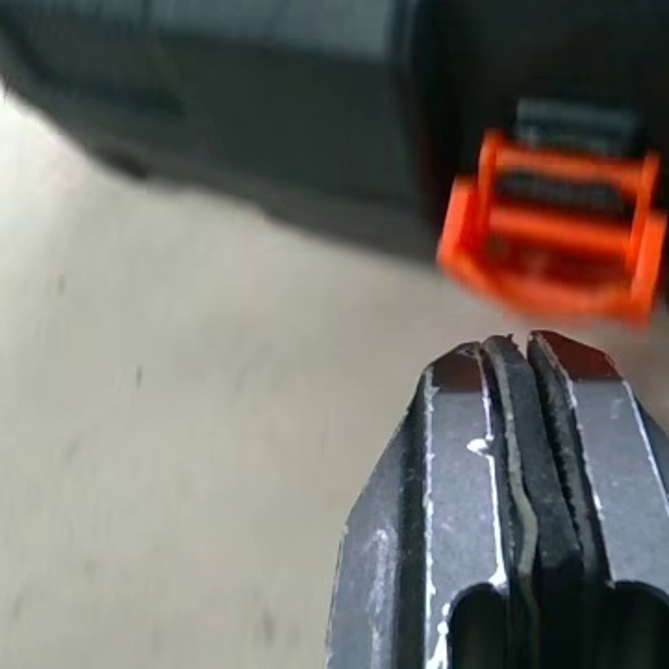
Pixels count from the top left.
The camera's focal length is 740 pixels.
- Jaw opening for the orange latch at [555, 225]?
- Approximately 2.7 cm.
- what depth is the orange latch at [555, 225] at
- I'd estimate 9.3 cm.
